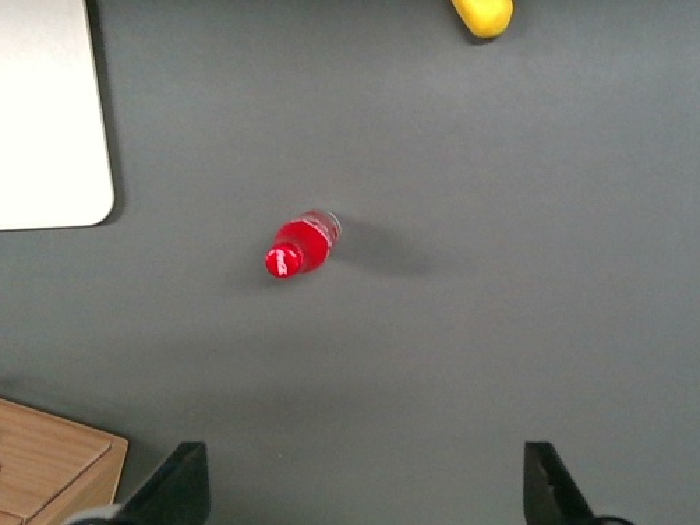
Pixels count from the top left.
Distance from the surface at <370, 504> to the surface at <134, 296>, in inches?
Straight line: 15.5 inches.
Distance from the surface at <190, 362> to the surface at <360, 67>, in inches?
Straight line: 15.8 inches.
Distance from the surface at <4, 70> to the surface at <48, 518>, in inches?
Straight line: 18.8 inches.
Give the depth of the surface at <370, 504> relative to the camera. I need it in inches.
Its depth is about 27.1 inches.
